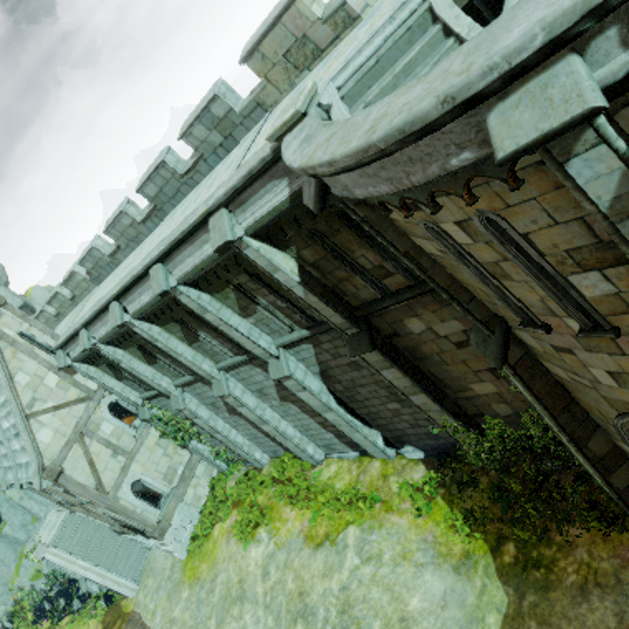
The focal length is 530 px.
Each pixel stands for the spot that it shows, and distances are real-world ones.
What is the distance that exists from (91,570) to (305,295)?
22.7 meters

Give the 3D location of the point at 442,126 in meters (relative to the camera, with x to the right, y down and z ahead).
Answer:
(1.20, -1.80, 5.12)

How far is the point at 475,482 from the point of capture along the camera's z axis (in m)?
15.2

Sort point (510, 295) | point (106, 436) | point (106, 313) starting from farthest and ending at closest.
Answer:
point (106, 436) > point (106, 313) > point (510, 295)

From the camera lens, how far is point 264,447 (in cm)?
2299

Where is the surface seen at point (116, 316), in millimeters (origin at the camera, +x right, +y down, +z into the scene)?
(-6582, 56, 16945)

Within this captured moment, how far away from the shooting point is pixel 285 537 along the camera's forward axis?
1942 cm

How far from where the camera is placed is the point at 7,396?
842 inches

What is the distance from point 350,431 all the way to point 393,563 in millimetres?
3938

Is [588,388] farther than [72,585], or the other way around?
[72,585]

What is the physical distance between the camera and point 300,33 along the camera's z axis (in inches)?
465

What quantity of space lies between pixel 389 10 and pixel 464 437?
1053 centimetres

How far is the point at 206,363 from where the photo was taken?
18.6m

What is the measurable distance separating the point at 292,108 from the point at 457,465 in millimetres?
11361

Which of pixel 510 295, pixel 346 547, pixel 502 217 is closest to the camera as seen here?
pixel 502 217

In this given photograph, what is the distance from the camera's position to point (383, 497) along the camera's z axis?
678 inches

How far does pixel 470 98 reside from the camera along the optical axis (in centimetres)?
479

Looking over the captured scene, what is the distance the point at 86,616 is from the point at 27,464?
35.8 feet

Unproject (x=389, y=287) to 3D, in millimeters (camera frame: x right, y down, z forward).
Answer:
(1685, -666, 12506)

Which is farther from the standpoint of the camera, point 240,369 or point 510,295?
point 240,369

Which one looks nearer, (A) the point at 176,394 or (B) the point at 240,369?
(B) the point at 240,369

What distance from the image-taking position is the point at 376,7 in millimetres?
10829

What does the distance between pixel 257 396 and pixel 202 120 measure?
987 cm
